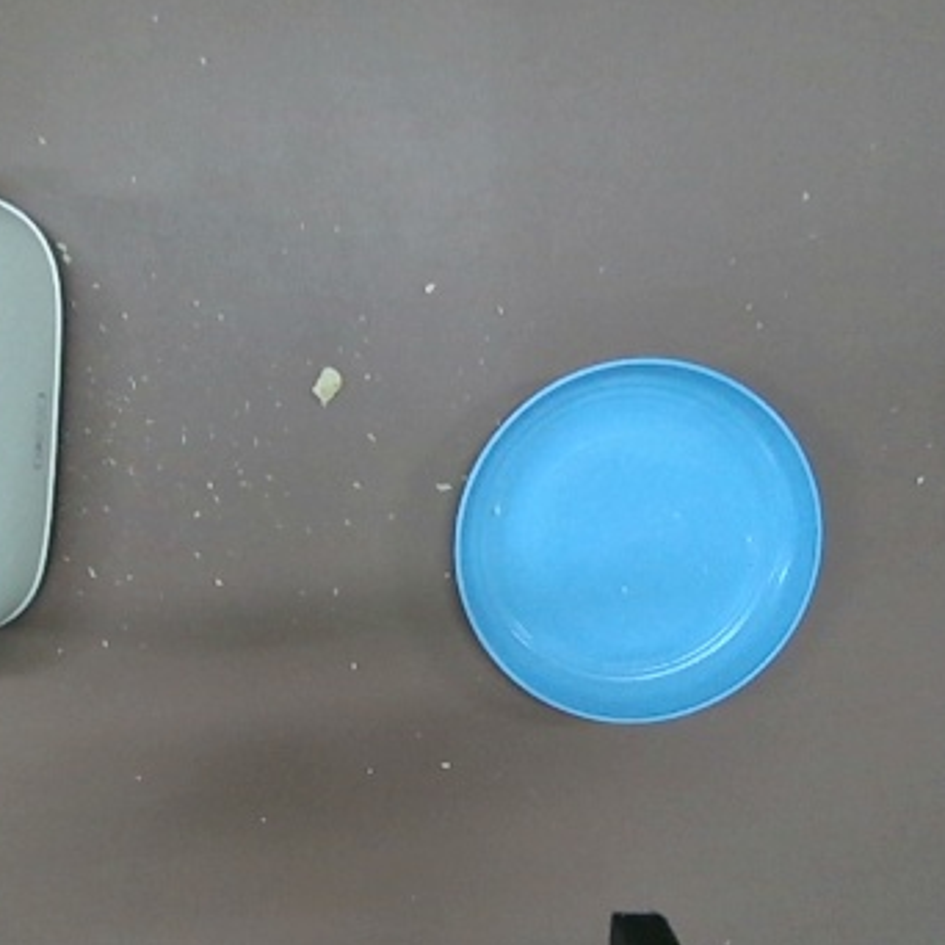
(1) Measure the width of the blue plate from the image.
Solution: 7.7 inches
